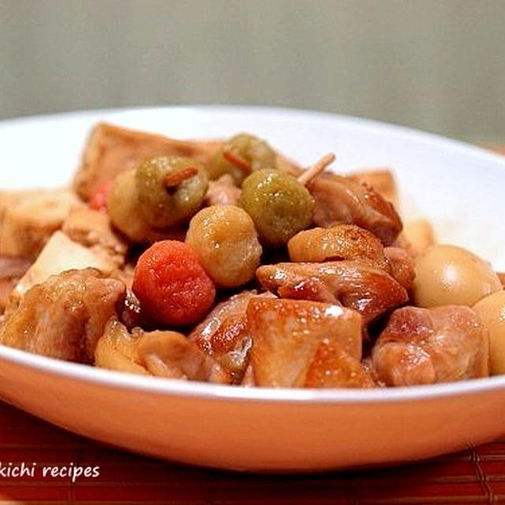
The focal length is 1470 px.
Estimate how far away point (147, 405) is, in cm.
41.5
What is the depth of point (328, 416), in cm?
40.9
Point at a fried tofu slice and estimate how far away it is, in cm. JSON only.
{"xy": [129, 153], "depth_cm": 60.5}
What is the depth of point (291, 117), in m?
0.698
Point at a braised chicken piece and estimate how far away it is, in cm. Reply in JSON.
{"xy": [335, 286], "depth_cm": 46.8}
